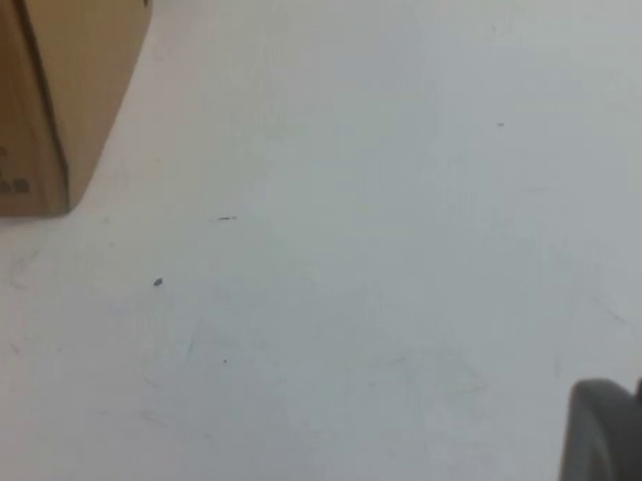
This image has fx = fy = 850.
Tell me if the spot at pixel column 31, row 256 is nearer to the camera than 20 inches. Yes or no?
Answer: Yes.
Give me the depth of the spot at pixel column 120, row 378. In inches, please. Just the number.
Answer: 11.9
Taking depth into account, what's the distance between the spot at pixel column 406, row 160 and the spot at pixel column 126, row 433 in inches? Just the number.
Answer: 7.7
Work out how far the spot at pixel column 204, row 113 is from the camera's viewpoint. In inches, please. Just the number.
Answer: 17.7
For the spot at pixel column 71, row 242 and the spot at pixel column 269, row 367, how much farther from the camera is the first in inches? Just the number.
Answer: 2.4
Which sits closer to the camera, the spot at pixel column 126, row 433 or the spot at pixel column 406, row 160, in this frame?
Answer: spot at pixel column 126, row 433
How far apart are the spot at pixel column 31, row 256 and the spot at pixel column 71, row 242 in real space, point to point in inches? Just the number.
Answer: 0.7
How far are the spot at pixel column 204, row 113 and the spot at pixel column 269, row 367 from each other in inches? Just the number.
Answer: 7.4
